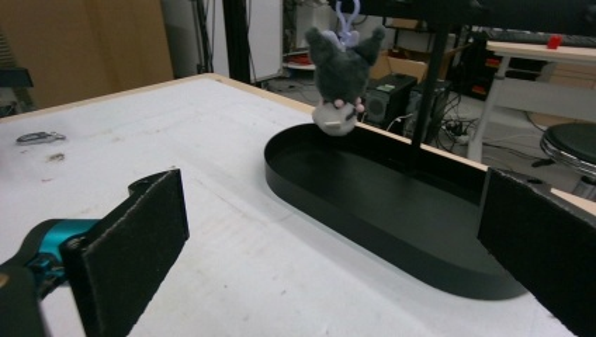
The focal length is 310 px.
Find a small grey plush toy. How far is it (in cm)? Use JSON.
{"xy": [345, 62], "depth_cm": 33.1}
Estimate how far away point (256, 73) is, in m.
2.634
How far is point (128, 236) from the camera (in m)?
0.062
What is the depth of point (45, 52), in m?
1.569
